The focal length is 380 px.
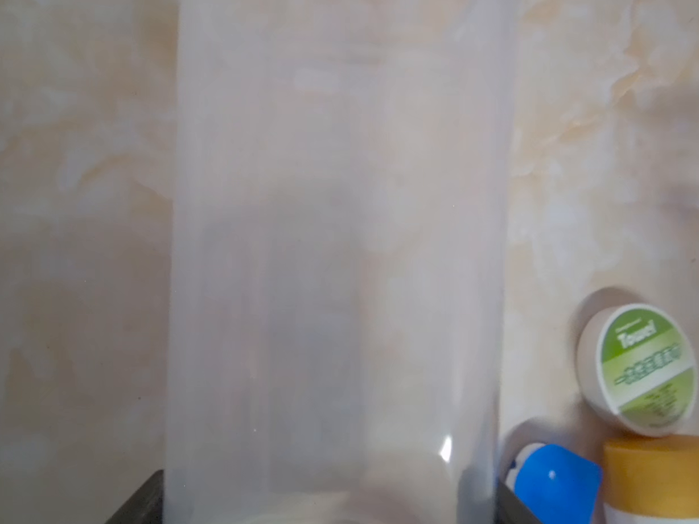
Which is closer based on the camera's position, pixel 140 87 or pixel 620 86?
pixel 140 87

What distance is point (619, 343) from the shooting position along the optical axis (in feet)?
0.501

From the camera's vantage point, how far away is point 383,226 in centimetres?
14.0

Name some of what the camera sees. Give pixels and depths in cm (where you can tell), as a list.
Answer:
- green-topped tub (636, 366): 15.2 cm
- clear canister (329, 247)

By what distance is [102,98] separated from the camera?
0.121 metres

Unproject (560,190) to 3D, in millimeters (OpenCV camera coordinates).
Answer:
(87, -28, 169)

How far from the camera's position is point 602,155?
0.179 metres

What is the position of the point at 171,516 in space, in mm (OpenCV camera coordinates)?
(-44, 58, 87)

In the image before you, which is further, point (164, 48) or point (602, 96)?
point (602, 96)

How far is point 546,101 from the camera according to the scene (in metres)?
0.176

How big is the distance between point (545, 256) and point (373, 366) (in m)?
0.084

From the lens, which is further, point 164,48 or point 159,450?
point 164,48

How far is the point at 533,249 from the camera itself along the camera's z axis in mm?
160

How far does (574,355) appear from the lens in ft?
0.514

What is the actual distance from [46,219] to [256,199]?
6.4 cm

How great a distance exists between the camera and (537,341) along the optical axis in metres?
0.153

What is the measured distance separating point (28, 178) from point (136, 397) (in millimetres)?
71

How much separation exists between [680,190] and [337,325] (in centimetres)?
17.3
